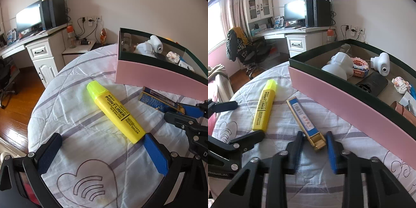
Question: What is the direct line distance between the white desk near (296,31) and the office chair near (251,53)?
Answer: Straight line: 39.8 inches.

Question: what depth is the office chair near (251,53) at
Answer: Depth: 49.2 inches.

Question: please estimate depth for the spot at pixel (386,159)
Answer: Looks like 3.4 inches.

